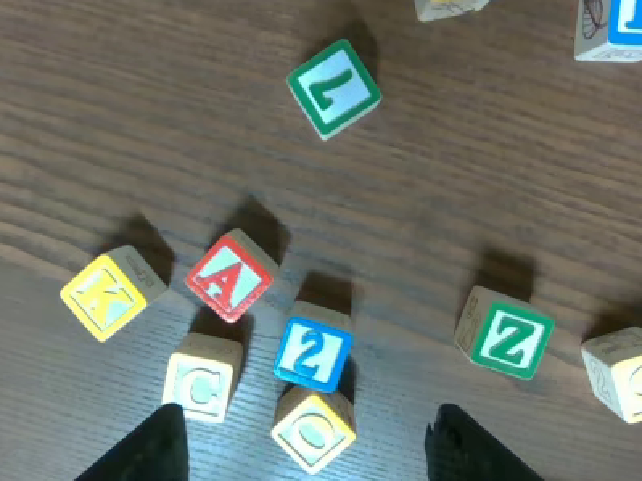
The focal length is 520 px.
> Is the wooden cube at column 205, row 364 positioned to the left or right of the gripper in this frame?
left
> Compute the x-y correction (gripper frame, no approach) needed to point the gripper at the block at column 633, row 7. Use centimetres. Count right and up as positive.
13.2, 6.8
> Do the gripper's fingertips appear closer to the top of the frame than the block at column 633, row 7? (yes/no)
No.
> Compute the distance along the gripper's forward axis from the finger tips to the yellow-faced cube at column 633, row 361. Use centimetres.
11.2
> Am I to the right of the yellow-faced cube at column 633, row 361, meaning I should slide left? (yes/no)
No.
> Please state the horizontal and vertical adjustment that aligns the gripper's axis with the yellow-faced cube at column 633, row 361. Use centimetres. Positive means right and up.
14.5, -7.1
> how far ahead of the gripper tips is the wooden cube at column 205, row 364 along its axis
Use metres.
0.118
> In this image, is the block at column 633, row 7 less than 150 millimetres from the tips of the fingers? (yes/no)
No.
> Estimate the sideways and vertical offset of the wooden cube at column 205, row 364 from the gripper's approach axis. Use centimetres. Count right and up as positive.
-4.4, -7.8
